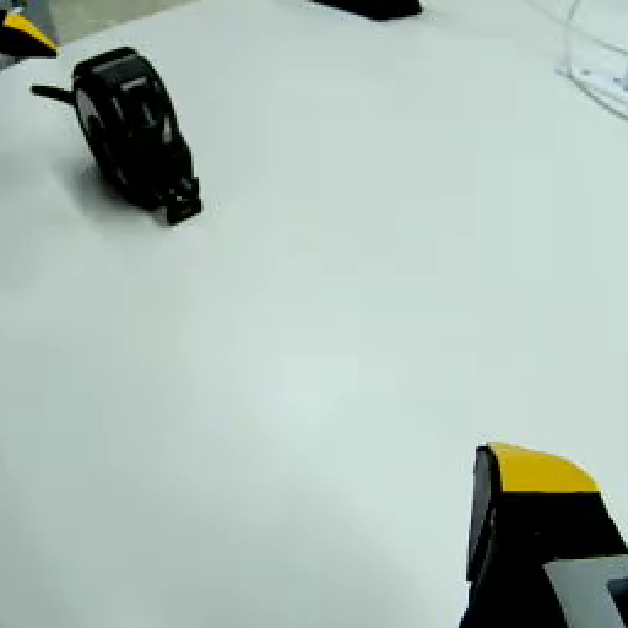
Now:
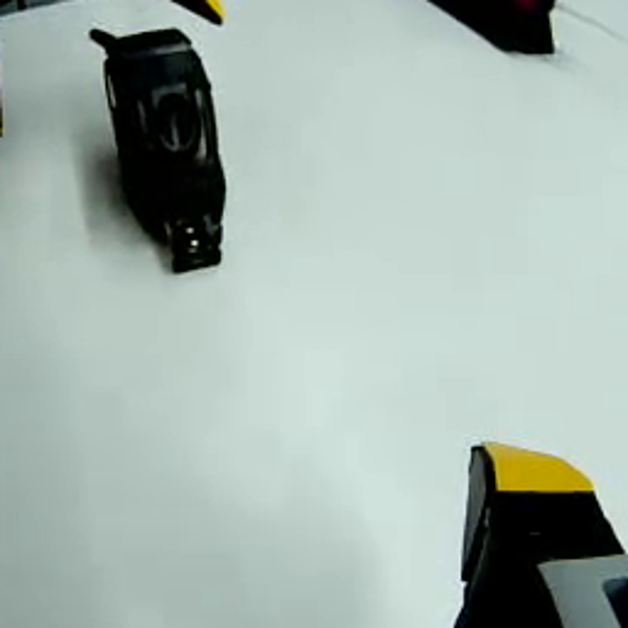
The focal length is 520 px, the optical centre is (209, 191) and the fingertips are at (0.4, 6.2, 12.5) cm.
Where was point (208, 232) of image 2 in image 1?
[187, 189]
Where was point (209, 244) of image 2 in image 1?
[190, 196]
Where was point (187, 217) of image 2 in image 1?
[168, 183]
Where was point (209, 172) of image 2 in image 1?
[177, 146]
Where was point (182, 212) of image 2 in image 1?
[163, 181]
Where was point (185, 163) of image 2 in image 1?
[157, 142]
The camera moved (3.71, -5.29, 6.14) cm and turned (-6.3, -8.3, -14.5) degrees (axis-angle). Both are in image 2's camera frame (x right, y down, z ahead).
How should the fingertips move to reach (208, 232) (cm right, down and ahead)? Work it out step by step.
In image 1: (187, 189)
Lens distortion: small
Corrected for the turn = (187, 189) rotated by (6.3, 8.3, 14.5) degrees = (270, 136)
Disparity in y = 136 - 232 = -96 px
Pixels from centre = 136 - 191 = -55 px
Depth = (focal length * move down - pixels from centre * move ahead) / disparity = (520 * (-5.29) - (-55) * 6.14) / (-96) = (-2750.8 - (-337.7)) / (-96) = -2413.1 / (-96) = 25.1 cm
Right of the camera = (x - centre x) * depth / focal length = (208 - 209) * 25.1 / 520 = 0.0 cm
Down from the camera = (y - centre y) * depth / focal length = (232 - 191) * 25.1 / 520 = 2.0 cm
Offset = (right, down, depth) - fingertips = (0.0, 2.0, 25.1) - (0.4, 6.2, 12.5) = (-0.4, -4.2, 12.6) cm
Between the fingers? no
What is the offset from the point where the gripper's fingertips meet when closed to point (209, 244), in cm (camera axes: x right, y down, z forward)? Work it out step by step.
In image 1: (190, 196)
Lens distortion: small
Corrected for the turn = (190, 196) rotated by (6.3, 8.3, 14.5) degrees = (272, 144)
Disparity in y = 144 - 244 = -100 px
Pixels from centre = 144 - 191 = -47 px
Depth = (focal length * move down - pixels from centre * move ahead) / disparity = (520 * (-5.29) - (-47) * 6.14) / (-100) = (-2750.8 - (-288.58)) / (-100) = -2462.22 / (-100) = 24.6 cm
Right of the camera = (x - centre x) * depth / focal length = (209 - 209) * 24.6 / 520 = 0.0 cm
Down from the camera = (y - centre y) * depth / focal length = (244 - 191) * 24.6 / 520 = 2.5 cm
Offset = (right, down, depth) - fingertips = (0.0, 2.5, 24.6) - (0.4, 6.2, 12.5) = (-0.4, -3.7, 12.1) cm
Between the fingers? no
